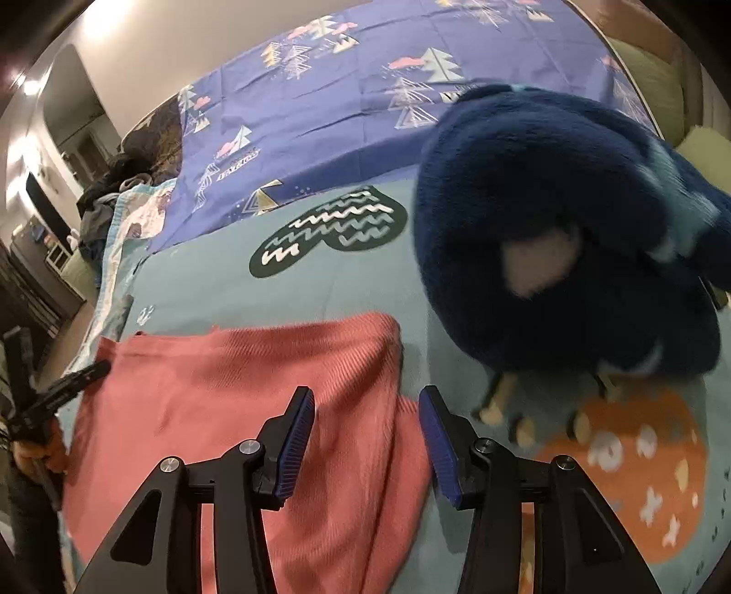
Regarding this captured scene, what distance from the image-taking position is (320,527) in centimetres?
9.3

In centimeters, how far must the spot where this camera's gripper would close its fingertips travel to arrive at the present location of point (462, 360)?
5.0

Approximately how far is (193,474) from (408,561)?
9.3 cm

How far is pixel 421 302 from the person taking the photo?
166 millimetres

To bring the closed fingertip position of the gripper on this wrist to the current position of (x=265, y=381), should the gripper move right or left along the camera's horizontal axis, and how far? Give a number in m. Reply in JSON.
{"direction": "left", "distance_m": 0.059}

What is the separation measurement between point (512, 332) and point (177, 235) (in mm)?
766

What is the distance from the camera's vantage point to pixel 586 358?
0.089 metres

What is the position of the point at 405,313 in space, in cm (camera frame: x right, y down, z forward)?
(2.2, -0.4, 16.4)

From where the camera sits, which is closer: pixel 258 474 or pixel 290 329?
pixel 258 474

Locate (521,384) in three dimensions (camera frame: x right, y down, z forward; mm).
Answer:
(74, 30, 119)

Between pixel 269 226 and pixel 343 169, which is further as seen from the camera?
pixel 343 169

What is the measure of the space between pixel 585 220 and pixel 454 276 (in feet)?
0.159

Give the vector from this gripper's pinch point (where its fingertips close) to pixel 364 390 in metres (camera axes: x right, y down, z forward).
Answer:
(-0.002, -0.003, 0.003)

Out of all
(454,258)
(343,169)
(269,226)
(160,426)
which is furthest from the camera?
(343,169)

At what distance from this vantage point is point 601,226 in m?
0.060

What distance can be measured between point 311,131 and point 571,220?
604 millimetres

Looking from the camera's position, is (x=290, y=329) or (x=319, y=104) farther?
(x=319, y=104)

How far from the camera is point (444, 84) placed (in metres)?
0.427

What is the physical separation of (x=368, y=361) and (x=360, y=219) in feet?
0.503

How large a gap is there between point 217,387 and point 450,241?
0.515ft

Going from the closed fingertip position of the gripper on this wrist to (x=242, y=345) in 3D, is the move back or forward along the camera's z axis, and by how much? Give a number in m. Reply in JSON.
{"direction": "forward", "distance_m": 0.031}

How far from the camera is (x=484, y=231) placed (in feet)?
0.243

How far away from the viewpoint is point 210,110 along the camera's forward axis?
0.695 meters

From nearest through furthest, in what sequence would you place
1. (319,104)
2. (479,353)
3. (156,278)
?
1. (479,353)
2. (156,278)
3. (319,104)

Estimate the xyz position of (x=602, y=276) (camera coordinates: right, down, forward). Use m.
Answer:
(0.083, -0.016, 0.073)

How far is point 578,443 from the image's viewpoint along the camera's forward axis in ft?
0.304

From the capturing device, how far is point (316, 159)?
45.9 cm
